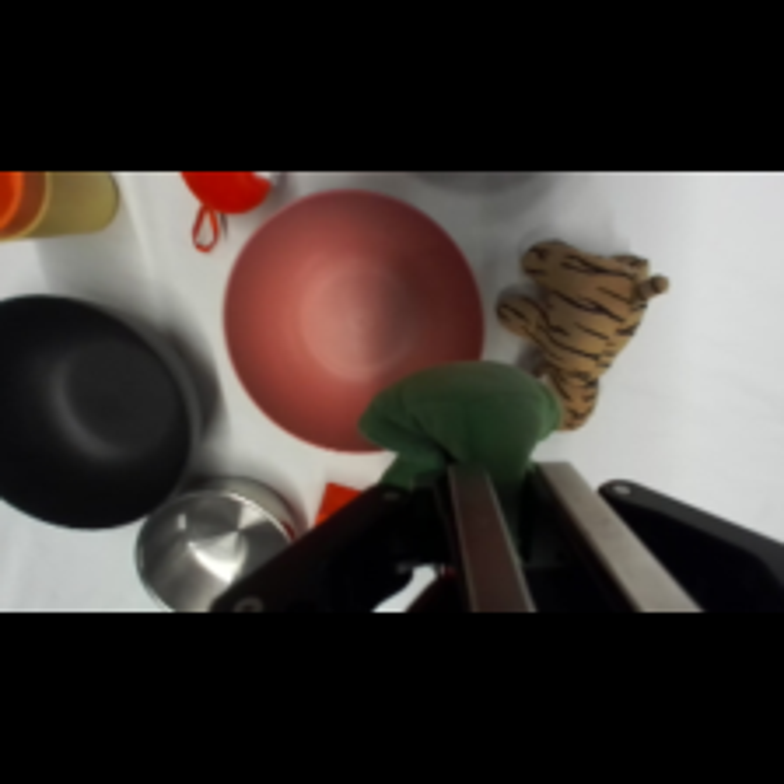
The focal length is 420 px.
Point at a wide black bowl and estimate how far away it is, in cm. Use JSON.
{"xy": [85, 411], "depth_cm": 36.0}
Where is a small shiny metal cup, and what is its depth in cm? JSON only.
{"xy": [215, 544], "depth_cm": 39.5}
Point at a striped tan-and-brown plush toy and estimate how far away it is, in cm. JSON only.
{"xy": [579, 316], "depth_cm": 27.6}
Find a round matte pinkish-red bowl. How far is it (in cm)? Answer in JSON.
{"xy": [348, 316], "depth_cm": 33.7}
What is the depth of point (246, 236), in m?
0.325
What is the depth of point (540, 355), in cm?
30.8
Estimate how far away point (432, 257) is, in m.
0.295
